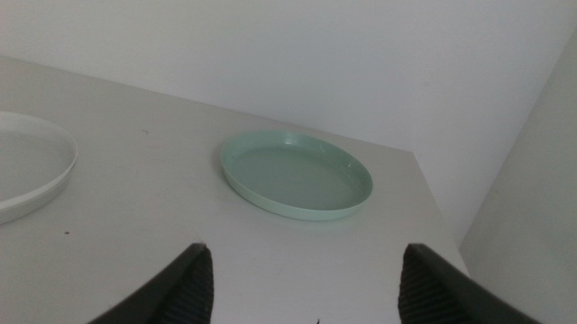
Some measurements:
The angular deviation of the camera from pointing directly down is 63 deg.
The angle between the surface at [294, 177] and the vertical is 90 deg.
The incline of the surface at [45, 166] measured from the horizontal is 1 deg.
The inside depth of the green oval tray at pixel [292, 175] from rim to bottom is 16 mm.
